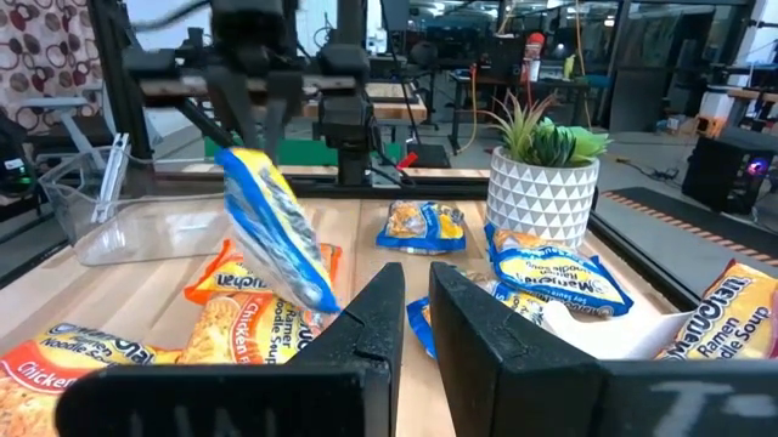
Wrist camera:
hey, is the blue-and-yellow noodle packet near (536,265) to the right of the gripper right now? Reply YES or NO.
YES.
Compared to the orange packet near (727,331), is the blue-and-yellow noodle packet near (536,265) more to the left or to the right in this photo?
Left.
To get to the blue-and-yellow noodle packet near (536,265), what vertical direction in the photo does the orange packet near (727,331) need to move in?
Up.
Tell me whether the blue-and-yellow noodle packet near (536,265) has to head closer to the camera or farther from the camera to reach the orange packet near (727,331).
Closer.
